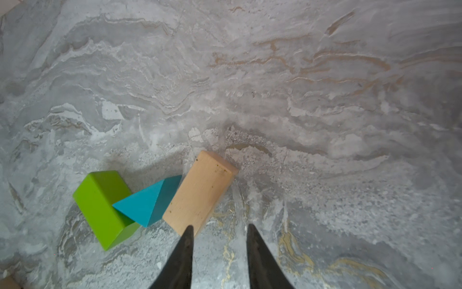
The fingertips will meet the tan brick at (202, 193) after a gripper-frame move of 0.6 inches to the left, 0.2 inches up and 1.1 inches forward.
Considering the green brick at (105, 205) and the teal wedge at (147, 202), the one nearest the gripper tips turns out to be the teal wedge.
